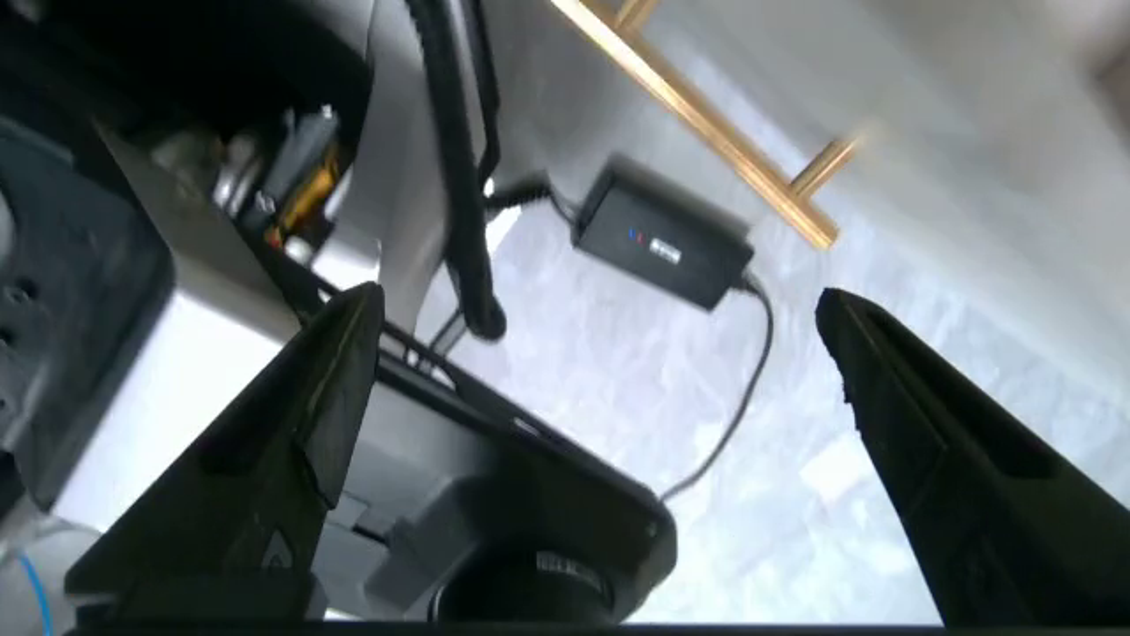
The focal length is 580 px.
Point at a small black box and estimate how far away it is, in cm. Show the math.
Pixel: (668, 235)
Edge pixels: (642, 279), (689, 194)
Size in pixels = √((689 - 642)² + (279 - 194)²) = 97 px
Physical size ≈ 11.6 cm
Distance = focal length · physical size / size in pixels = 580 · 11.6 / 97 = 69.4 cm
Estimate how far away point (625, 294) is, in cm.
74.7
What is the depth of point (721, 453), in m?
0.922
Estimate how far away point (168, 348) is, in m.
0.205
